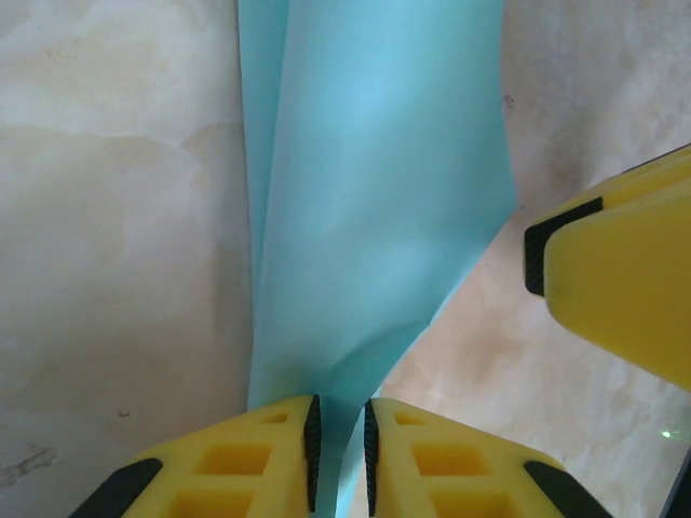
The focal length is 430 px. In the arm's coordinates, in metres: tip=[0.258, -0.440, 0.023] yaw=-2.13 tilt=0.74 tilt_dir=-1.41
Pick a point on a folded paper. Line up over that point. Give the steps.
Folded paper: at (378, 194)
Spot straight below the gripper: (341, 417)
Offset right in the picture ≈ 0.011 m
Offset up in the picture ≈ 0.050 m
Picture right, in the arm's axes = (cos(yaw), sin(yaw)) = (cos(-2.13), sin(-2.13)) = (-0.531, -0.848)
Picture up, in the arm's axes = (-sin(yaw), cos(yaw)) = (0.848, -0.531)
Move = offset right × picture right + offset up × picture up = 0.011 × (-0.531, -0.848) + 0.050 × (0.848, -0.531) = (0.037, -0.036) m
Target = tip + move = (0.258, -0.440) + (0.037, -0.036) = (0.295, -0.476) m
Distance to move = √(0.037² + (-0.036)²) = 0.052 m
Already lined up (within 0.02 m)? 0.052 ≥ 0.02, so no
